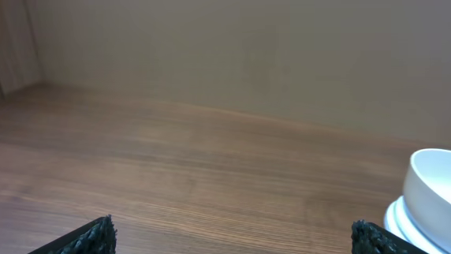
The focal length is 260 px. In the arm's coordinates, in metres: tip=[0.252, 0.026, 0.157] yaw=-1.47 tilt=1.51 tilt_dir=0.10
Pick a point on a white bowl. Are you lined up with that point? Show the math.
White bowl: at (449, 176)
Spot straight below the gripper: below the picture
Error right in the picture ≈ 0.309 m
Error up in the picture ≈ 0.222 m
Picture right, in the arm's axes = (cos(yaw), sin(yaw)) = (cos(-1.47), sin(-1.47)) = (0.101, -0.995)
Picture up, in the arm's axes = (-sin(yaw), cos(yaw)) = (0.995, 0.101)
Move = error right × picture right + error up × picture up = 0.309 × (0.101, -0.995) + 0.222 × (0.995, 0.101) = (0.252, -0.285) m
New position = tip + move = (0.252, 0.026) + (0.252, -0.285) = (0.504, -0.259) m
Distance to move = √(0.252² + (-0.285)²) = 0.380 m
Lined up (within 0.02 m)? 0.380 ≥ 0.02, so no
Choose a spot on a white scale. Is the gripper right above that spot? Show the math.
White scale: at (398, 224)
Spot straight below the gripper: below the picture
Error right in the picture ≈ 0.217 m
Error up in the picture ≈ 0.161 m
Picture right, in the arm's axes = (cos(yaw), sin(yaw)) = (cos(-1.47), sin(-1.47)) = (0.101, -0.995)
Picture up, in the arm's axes = (-sin(yaw), cos(yaw)) = (0.995, 0.101)
Move = error right × picture right + error up × picture up = 0.217 × (0.101, -0.995) + 0.161 × (0.995, 0.101) = (0.182, -0.200) m
New position = tip + move = (0.252, 0.026) + (0.182, -0.200) = (0.434, -0.174) m
Distance to move = √(0.182² + (-0.200)²) = 0.270 m
Lined up (within 0.02 m)? 0.270 ≥ 0.02, so no
